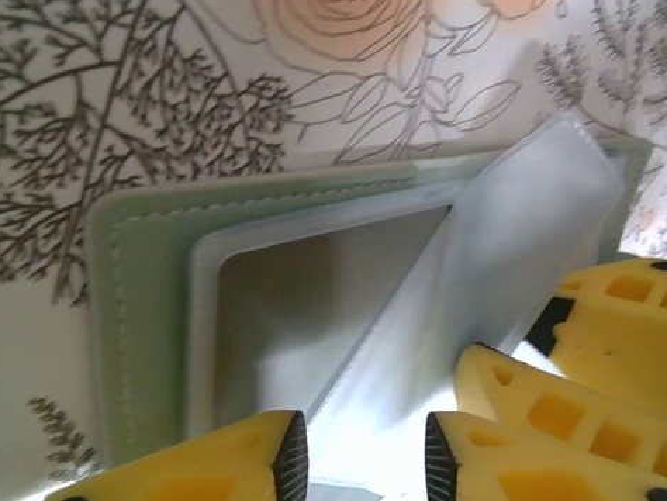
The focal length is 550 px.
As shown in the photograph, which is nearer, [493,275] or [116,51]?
[116,51]

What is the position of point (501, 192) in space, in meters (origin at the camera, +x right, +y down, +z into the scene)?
(0.037, -0.013, 0.120)

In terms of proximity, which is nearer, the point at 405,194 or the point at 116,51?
the point at 116,51

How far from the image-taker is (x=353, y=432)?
12.6cm

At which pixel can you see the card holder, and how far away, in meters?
(127,304), 0.081 meters

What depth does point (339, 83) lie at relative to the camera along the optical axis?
88 millimetres

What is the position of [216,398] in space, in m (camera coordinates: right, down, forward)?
(-0.021, 0.026, 0.098)

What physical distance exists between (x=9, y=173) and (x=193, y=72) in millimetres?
26

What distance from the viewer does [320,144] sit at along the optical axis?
0.09m

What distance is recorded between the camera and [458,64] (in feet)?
0.34

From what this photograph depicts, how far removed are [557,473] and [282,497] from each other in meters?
0.04

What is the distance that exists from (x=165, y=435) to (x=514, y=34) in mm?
102

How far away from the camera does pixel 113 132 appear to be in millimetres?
71

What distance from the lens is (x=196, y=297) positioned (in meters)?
0.09

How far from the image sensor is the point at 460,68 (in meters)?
0.10

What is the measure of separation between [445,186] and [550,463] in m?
0.06

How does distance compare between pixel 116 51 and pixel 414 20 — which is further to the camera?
pixel 414 20

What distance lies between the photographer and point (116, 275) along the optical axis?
7.9 centimetres
